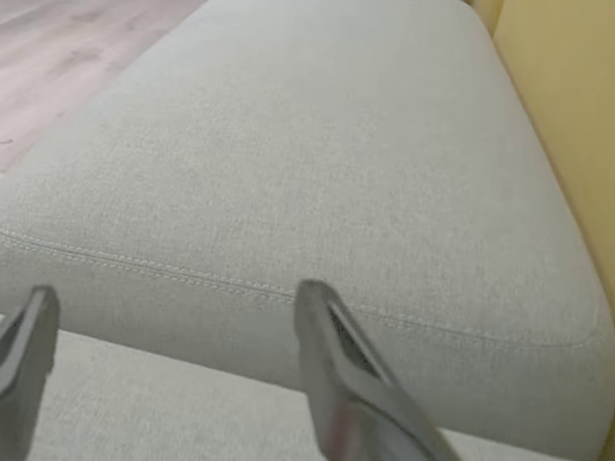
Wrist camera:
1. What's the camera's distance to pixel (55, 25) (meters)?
2.133 m
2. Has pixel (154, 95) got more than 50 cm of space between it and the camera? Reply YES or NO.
YES
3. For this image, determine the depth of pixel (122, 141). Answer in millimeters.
564 mm
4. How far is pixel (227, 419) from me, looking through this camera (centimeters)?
29.5 cm
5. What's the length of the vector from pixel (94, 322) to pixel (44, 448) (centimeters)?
21.0 cm
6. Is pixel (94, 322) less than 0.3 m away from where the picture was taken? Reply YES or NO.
NO
